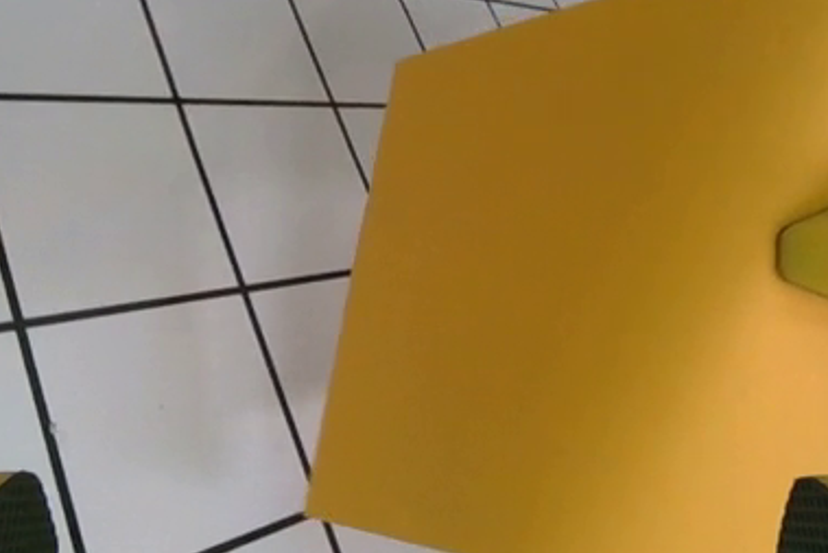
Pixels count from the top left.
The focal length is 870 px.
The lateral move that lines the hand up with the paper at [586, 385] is 5.1cm to the right.
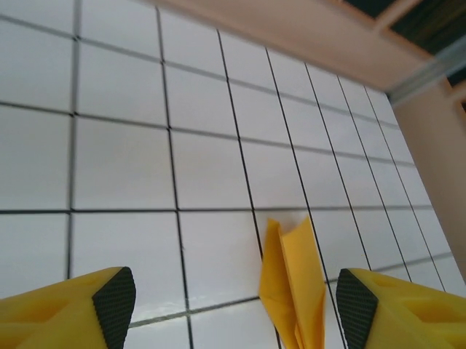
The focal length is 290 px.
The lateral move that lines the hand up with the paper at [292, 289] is 6.1cm to the right.
